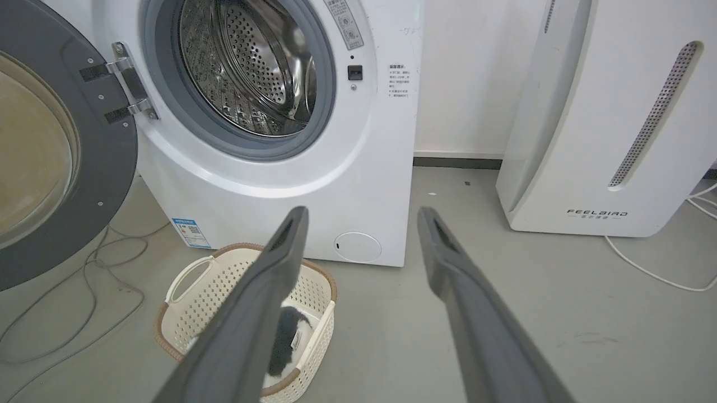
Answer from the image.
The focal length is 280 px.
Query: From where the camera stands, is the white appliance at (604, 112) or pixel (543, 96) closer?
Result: the white appliance at (604, 112)
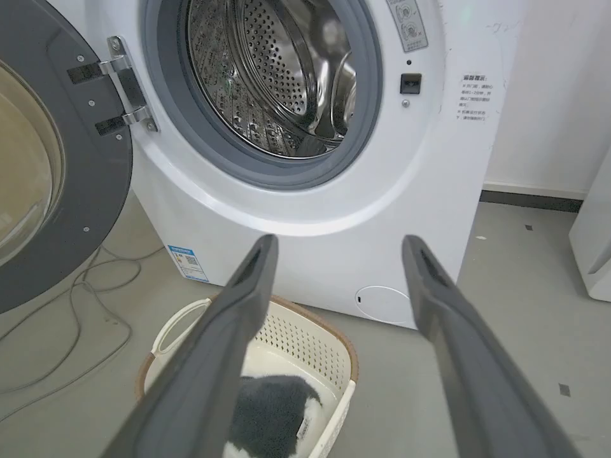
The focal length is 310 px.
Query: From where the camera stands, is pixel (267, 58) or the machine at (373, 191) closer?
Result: the machine at (373, 191)
